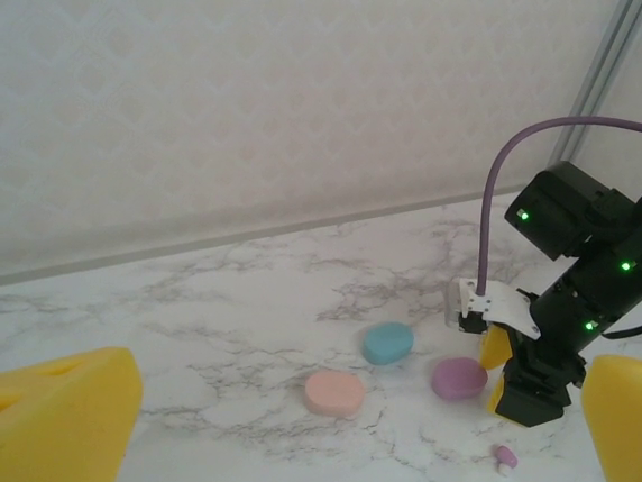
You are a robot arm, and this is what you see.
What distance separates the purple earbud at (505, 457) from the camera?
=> 0.412 metres
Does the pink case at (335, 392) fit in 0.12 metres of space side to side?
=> yes
